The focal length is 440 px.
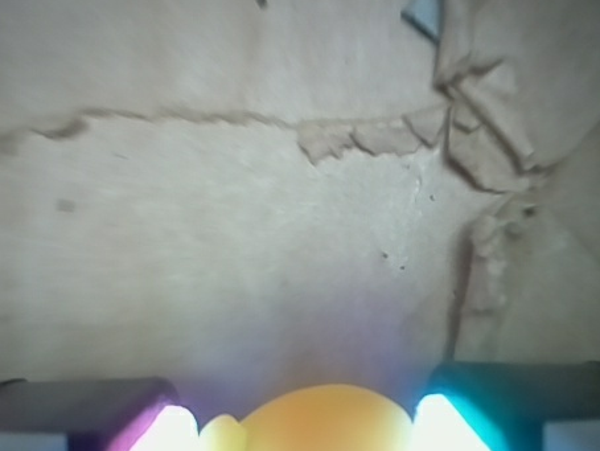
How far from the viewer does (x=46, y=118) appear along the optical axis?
7.7 cm

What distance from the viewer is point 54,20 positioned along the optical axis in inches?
3.09

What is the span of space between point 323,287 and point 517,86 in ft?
0.155

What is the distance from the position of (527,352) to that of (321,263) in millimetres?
38

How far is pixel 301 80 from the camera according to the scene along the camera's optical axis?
78 mm

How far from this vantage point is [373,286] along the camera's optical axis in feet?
0.246

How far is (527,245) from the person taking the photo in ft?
0.240

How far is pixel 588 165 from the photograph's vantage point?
7.4cm

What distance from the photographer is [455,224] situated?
7.5 centimetres

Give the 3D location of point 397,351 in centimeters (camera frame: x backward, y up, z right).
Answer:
(-7.4, -2.1, 1.7)

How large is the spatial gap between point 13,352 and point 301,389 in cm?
5.2

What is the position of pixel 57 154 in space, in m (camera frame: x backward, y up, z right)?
(-0.077, 0.013, -0.044)

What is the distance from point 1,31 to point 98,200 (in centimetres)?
3.8

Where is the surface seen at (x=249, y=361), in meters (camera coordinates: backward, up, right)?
(-0.074, -0.023, -0.009)

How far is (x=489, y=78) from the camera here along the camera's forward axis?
0.074 metres

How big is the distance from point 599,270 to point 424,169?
3.4cm

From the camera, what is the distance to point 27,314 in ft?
0.241
